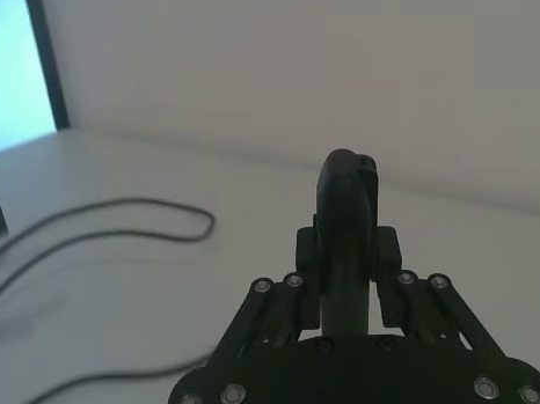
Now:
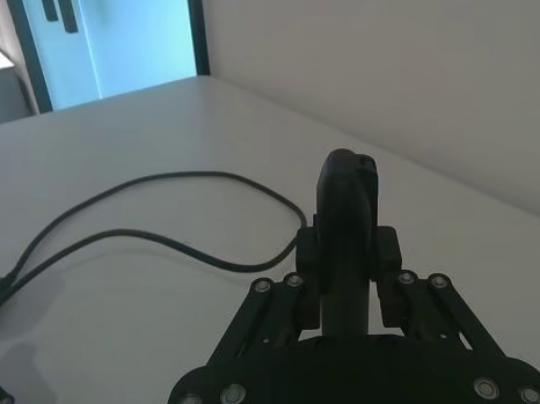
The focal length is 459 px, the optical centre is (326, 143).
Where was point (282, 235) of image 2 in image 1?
[193, 230]
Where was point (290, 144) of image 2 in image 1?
[174, 170]
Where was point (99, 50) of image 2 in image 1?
out of view
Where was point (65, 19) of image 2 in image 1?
out of view
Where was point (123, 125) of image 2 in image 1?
[4, 181]
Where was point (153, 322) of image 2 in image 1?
[117, 302]
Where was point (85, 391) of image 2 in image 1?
[85, 351]
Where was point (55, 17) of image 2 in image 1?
out of view
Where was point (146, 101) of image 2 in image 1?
[17, 158]
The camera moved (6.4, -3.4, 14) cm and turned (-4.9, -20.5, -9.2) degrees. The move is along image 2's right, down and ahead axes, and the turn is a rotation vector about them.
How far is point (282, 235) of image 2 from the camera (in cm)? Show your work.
Match in image 1: (193, 230)
Lens distortion: small
Corrected for the turn = (193, 230) rotated by (4.9, 20.5, 9.2) degrees = (352, 179)
Disparity in x = 352 - 282 = 70 px
Pixels from centre = 352 - 326 = 26 px
Depth = (focal length · move right - pixels from centre · move ahead) / disparity = (459 · 6.4 - 26 · 14) / 70 = (2937.6 - 364) / 70 = 2573.6 / 70 = 36.8 cm
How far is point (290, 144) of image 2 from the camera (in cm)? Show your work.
Match in image 1: (174, 170)
Lens distortion: small
Corrected for the turn = (174, 170) rotated by (4.9, 20.5, 9.2) degrees = (344, 120)
Disparity in x = 344 - 290 = 54 px
Pixels from centre = 344 - 326 = 18 px
Depth = (focal length · move right - pixels from centre · move ahead) / disparity = (459 · 6.4 - 18 · 14) / 54 = (2937.6 - 252) / 54 = 2685.6 / 54 = 49.7 cm
